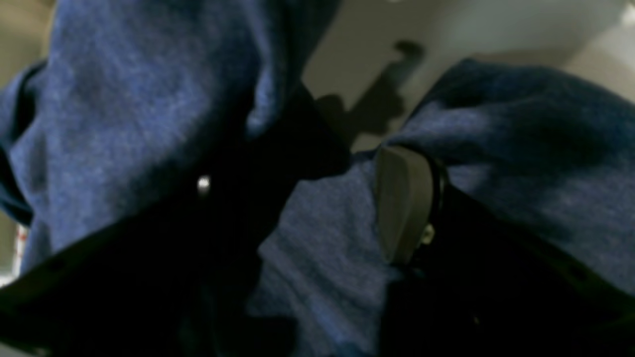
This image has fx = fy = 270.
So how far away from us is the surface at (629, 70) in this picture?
It's roughly 3.4 inches from the lens.
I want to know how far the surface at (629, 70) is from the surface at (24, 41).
Looks like 25.9 inches.
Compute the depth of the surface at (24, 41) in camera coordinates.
It's 15.6 inches away.
